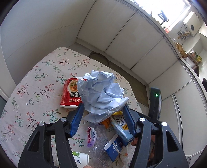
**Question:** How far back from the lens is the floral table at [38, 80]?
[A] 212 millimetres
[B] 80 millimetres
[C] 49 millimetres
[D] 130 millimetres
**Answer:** A

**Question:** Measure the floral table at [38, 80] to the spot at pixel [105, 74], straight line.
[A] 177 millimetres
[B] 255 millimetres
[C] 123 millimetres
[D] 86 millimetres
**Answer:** B

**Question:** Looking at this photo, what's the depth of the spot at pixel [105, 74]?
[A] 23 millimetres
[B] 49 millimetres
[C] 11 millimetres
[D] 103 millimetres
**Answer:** D

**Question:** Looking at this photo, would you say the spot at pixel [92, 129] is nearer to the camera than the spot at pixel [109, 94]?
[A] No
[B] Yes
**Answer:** A

